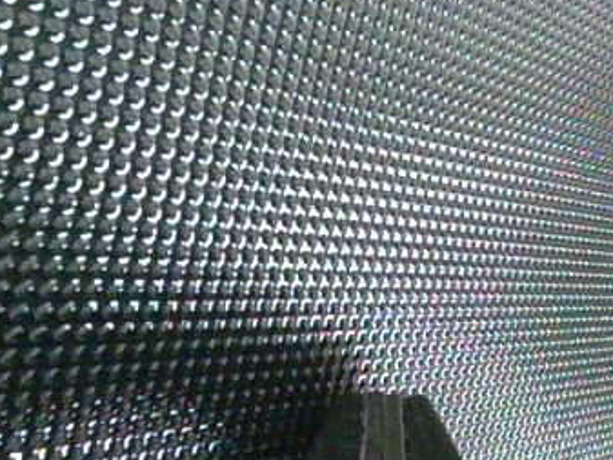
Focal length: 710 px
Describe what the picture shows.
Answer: A shiny grey surface with a dense, repeating pattern of small bumps or dimples fills the view, with a dark ridged shape at the bottom edge.
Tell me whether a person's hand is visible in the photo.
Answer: No, there isn't one.
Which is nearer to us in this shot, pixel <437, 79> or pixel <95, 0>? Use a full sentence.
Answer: In this photo, of pixel <437, 79> and pixel <95, 0>, the one closer to the camera is pixel <95, 0>.
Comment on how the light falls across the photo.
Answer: The light is uneven, with bright glints across much of the view and a dark shadowed area toward the lower left.
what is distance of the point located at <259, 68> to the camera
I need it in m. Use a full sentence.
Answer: From the look of it, the point located at <259, 68> is 0.079 metres from the camera.
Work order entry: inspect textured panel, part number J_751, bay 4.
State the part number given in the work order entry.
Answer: The part number is J_751.
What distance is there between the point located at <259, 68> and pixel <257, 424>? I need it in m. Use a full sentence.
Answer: As the crow flies, the point located at <259, 68> to pixel <257, 424> is 0.043 metres.
